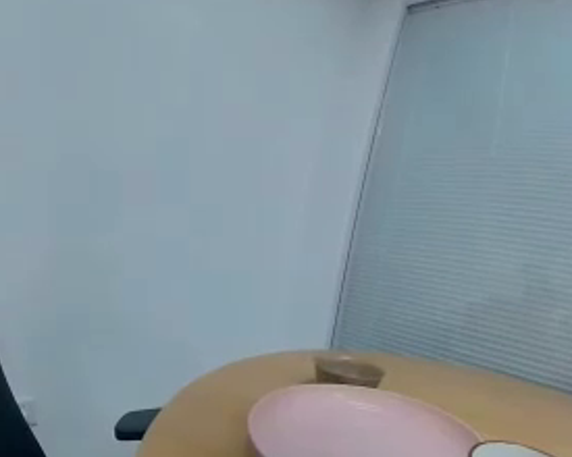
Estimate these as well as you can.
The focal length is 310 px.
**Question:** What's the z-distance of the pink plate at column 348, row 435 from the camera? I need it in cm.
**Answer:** Looks like 28.9 centimeters.

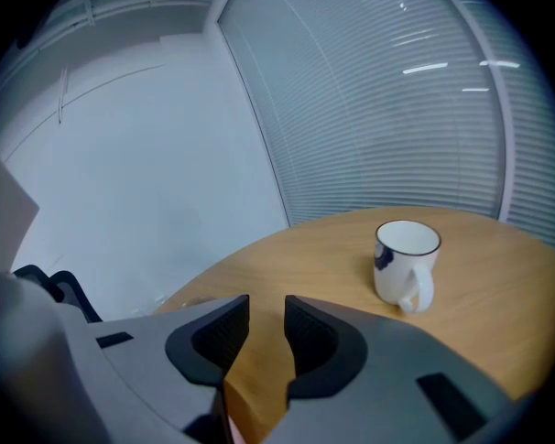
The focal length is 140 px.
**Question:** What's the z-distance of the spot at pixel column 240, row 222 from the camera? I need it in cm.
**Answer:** Looks like 90.9 centimeters.

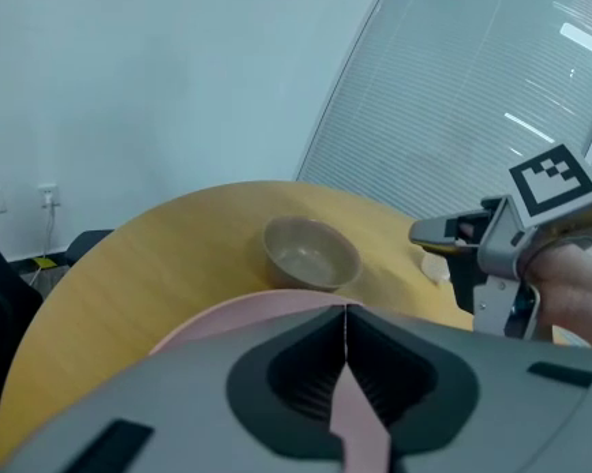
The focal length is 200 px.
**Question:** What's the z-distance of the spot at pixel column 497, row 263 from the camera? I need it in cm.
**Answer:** Looks like 10.1 centimeters.

